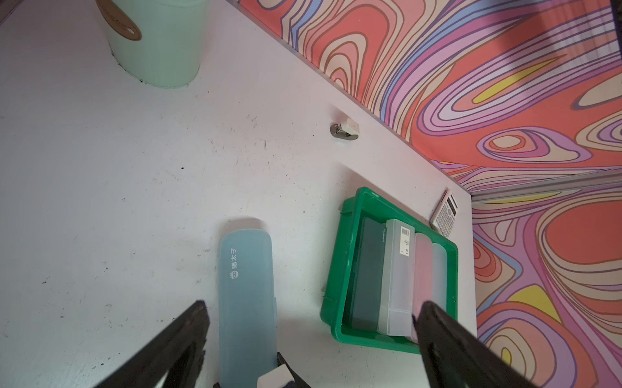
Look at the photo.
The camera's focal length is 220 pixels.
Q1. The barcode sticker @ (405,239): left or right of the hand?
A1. right

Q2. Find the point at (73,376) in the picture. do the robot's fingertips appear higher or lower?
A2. higher

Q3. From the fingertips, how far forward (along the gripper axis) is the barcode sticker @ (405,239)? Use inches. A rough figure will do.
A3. 13 in

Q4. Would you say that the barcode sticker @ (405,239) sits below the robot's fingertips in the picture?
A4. no

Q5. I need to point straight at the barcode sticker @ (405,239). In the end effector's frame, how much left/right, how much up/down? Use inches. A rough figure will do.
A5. 8 in right, 9 in down

